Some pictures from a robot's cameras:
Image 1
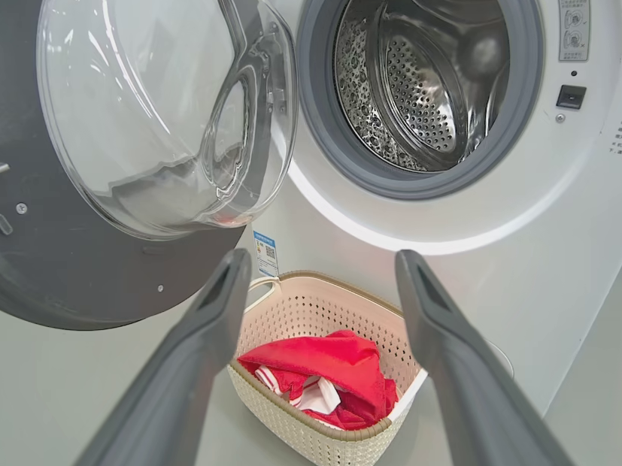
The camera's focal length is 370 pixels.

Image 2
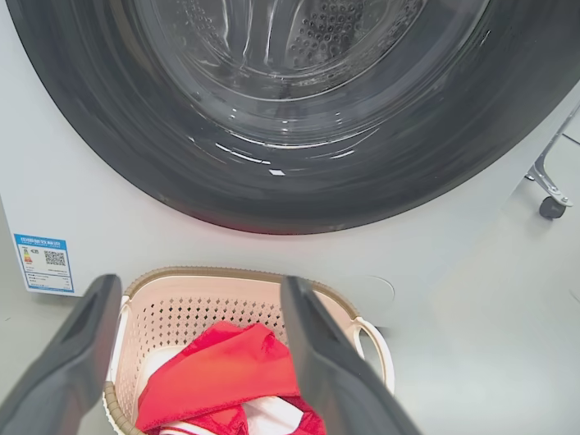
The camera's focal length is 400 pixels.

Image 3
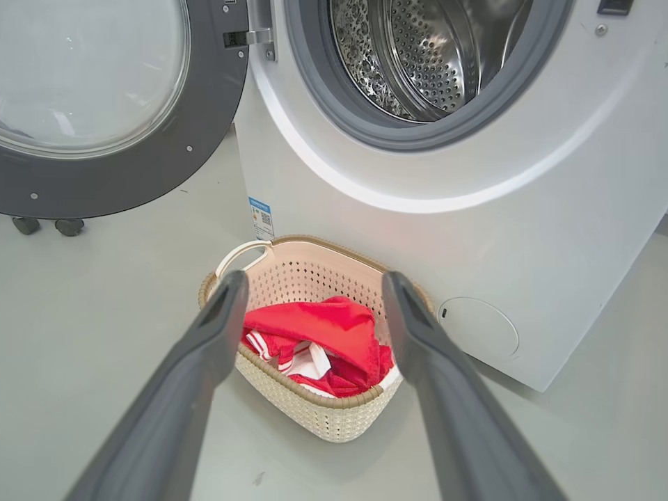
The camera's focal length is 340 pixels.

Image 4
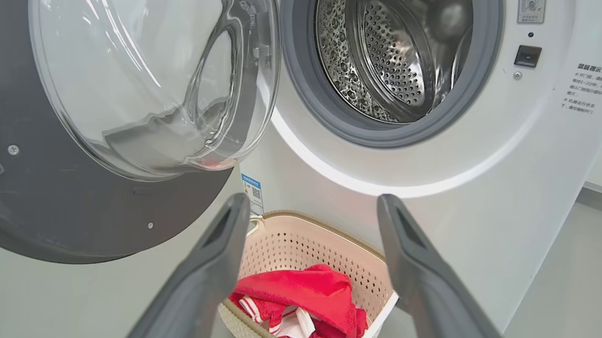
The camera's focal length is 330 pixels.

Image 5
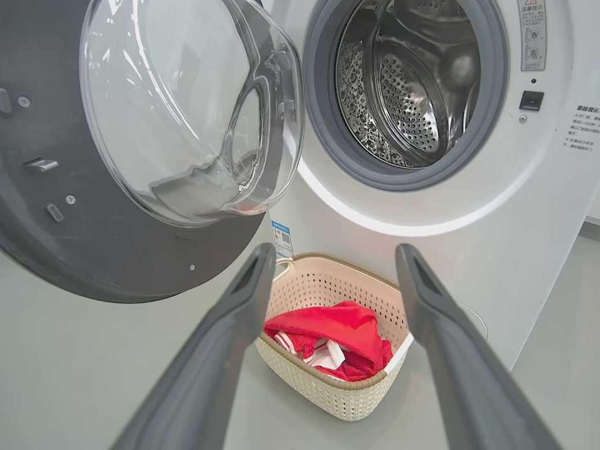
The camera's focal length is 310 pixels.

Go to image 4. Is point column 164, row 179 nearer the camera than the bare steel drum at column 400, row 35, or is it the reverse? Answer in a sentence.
Point column 164, row 179 sits closer.

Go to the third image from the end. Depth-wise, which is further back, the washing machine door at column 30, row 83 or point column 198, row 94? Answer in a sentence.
Point column 198, row 94 sits farther back.

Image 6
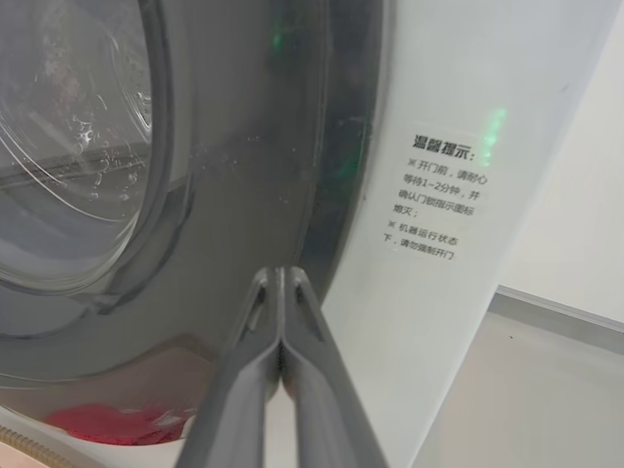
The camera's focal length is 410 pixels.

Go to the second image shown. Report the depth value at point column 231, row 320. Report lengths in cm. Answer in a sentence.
The depth is 51.7cm.

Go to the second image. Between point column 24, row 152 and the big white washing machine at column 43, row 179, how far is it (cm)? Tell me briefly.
About 3.5cm apart.

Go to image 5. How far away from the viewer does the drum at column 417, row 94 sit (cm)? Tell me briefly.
Roughly 69.8cm from the viewpoint.

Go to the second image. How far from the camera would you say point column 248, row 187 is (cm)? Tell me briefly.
Close to 39.4cm.

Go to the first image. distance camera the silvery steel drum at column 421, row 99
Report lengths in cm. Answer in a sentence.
The camera is 75.3cm from the silvery steel drum at column 421, row 99.

